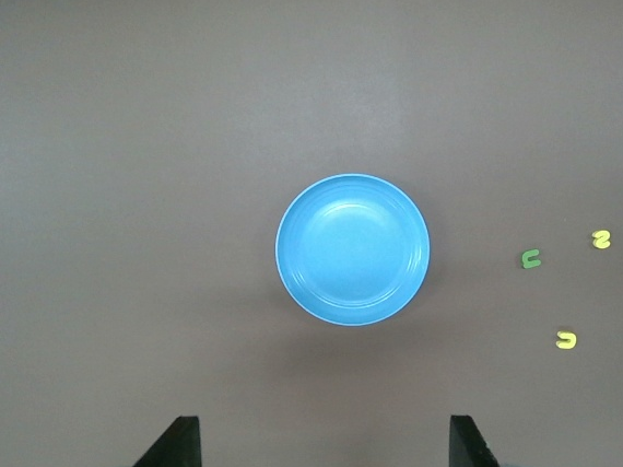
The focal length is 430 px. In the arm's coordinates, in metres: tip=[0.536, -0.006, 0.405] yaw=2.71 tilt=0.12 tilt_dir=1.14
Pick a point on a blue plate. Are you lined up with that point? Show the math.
Blue plate: pixel (353, 243)
Spot straight below the gripper: (345, 248)
Offset right in the picture ≈ 0.011 m
Offset up in the picture ≈ 0.007 m
Picture right, in the arm's axes = (cos(yaw), sin(yaw)) = (cos(2.71), sin(2.71)) = (-0.908, 0.418)
Picture up, in the arm's axes = (-sin(yaw), cos(yaw)) = (-0.418, -0.908)
Move = offset right × picture right + offset up × picture up = 0.011 × (-0.908, 0.418) + 0.007 × (-0.418, -0.908) = (-0.013, -0.002) m
New position = tip + move = (0.536, -0.006) + (-0.013, -0.002) = (0.523, -0.008) m
Length of the move = √((-0.013)² + (-0.002)²) = 0.013 m
Lined up (within 0.02 m)? 0.013 < 0.02, so yes
